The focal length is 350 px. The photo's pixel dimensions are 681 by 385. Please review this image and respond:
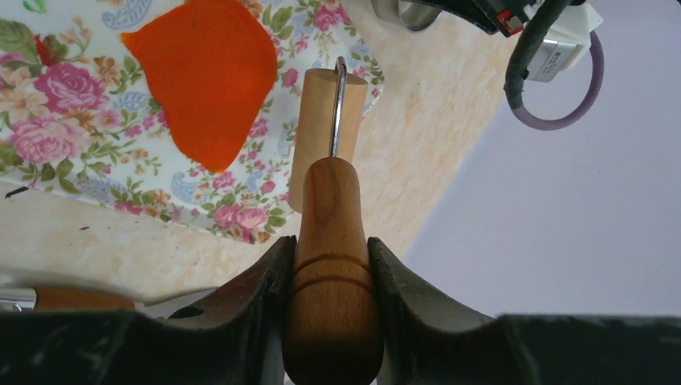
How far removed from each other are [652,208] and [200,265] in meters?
0.607

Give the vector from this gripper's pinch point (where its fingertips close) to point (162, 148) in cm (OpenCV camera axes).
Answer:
(-12.3, -5.3, 9.7)

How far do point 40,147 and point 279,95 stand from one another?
161 mm

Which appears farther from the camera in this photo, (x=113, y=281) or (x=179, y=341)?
(x=113, y=281)

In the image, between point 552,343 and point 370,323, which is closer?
point 552,343

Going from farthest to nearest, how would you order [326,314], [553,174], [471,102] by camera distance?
[553,174]
[471,102]
[326,314]

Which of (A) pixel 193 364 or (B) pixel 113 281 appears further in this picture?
(B) pixel 113 281

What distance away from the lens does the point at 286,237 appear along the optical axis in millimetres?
136

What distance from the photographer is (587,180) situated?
21.40 inches

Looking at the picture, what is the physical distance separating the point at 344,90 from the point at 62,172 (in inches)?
7.07

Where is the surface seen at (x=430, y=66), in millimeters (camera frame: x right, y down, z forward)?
(107, -154, 412)

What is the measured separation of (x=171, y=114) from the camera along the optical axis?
0.235m

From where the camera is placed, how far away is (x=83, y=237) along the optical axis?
246 millimetres

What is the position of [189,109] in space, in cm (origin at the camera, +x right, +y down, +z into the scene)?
(-10.5, -6.0, 24.1)

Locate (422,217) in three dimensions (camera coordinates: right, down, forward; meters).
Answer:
(0.156, 0.044, 0.662)

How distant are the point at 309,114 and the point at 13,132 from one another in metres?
0.162

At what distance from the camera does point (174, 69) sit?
0.724 ft

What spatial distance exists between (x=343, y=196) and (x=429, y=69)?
32.4cm

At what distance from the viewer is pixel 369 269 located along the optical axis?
116mm

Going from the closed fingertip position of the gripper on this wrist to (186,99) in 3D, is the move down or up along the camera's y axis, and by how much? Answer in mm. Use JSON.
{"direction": "up", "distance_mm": 86}

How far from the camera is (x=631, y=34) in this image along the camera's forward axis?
0.525 meters

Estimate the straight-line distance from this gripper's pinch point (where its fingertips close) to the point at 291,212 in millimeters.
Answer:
240

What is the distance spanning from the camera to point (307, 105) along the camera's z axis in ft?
0.698

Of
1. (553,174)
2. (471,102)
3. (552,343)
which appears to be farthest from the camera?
(553,174)

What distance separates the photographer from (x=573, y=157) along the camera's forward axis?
1.828ft

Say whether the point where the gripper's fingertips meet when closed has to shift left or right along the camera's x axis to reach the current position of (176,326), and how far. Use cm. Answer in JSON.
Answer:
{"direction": "left", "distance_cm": 1.6}

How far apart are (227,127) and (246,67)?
4.8cm
